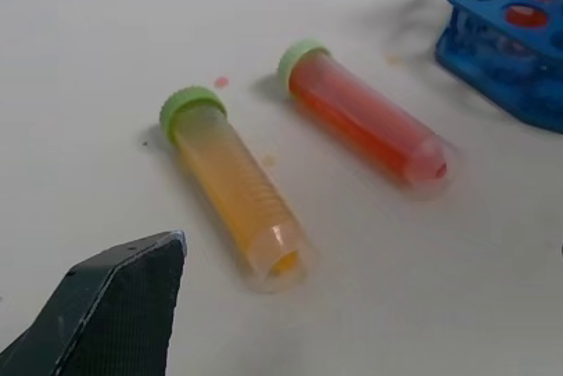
1. Going to the yellow tube at (x=261, y=222) after the red test tube at (x=377, y=128), would the gripper head left or right?
(1) left
(2) right
(1)
2. If this image were mirrored left-to-right, would the red test tube at (x=377, y=128) then be to the left or right of the yellow tube at (x=261, y=222)?
(1) left
(2) right
(1)
